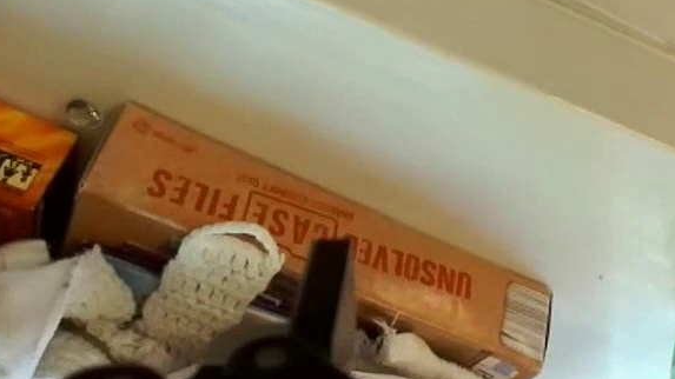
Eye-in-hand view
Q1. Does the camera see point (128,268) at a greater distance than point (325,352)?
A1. yes

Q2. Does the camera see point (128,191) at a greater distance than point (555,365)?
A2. no

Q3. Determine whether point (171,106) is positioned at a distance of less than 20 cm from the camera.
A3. no

